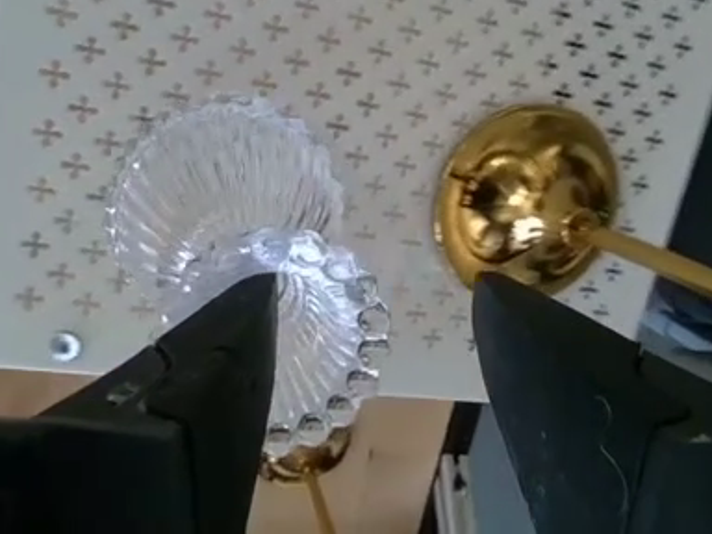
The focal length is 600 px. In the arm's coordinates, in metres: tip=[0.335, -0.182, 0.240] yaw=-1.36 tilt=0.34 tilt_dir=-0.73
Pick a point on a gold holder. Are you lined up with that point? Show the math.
Gold holder: pixel (527, 201)
Where the gripper would land: (347, 283)
Offset right in the image ≈ 0.076 m
Offset up in the image ≈ 0.007 m
Image right, in the arm's axes = (cos(yaw), sin(yaw)) = (cos(-1.36), sin(-1.36)) = (0.209, -0.978)
Image up, in the arm's axes = (-sin(yaw), cos(yaw)) = (0.978, 0.209)
Move = offset right × image right + offset up × image up = 0.076 × (0.209, -0.978) + 0.007 × (0.978, 0.209) = (0.023, -0.073) m
Goal = tip + move = (0.335, -0.182) + (0.023, -0.073) = (0.358, -0.255) m
Length of the move = √(0.023² + (-0.073)²) = 0.077 m
Lined up (within 0.02 m)? 0.077 ≥ 0.02, so no
